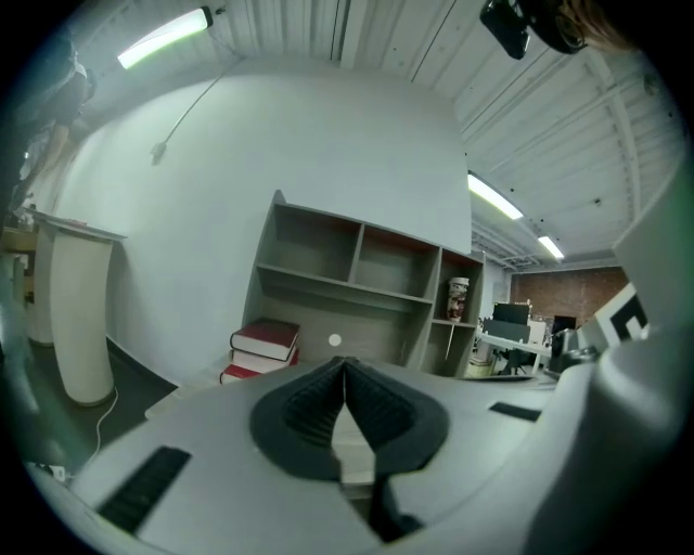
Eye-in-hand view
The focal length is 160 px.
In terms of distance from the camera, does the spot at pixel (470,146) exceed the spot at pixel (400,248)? Yes
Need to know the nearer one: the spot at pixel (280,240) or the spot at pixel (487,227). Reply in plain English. The closer one is the spot at pixel (280,240).
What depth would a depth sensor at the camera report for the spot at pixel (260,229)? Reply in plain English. Depth: 23.3 inches.
